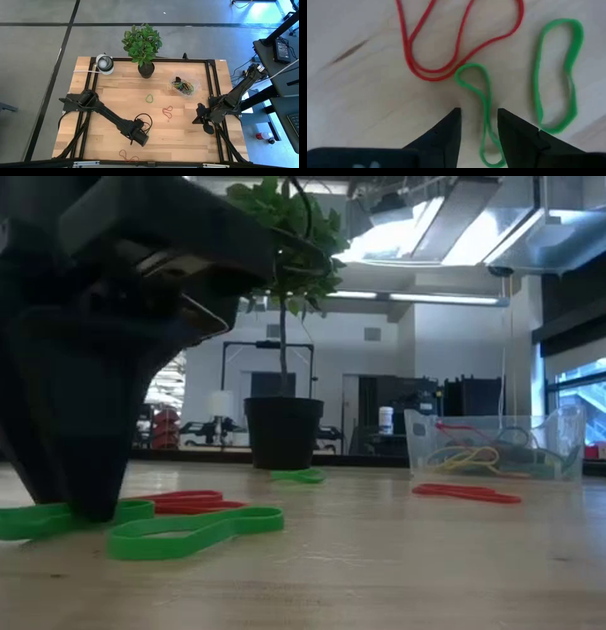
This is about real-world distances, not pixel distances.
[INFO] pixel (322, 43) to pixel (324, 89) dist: 2.7 centimetres
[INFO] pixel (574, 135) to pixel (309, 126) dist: 17.2 centimetres
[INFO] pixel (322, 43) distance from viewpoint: 8.8 centimetres
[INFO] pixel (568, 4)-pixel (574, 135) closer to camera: pixel (568, 4)
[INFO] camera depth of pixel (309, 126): 10.0 centimetres
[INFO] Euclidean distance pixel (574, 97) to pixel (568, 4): 5.5 centimetres
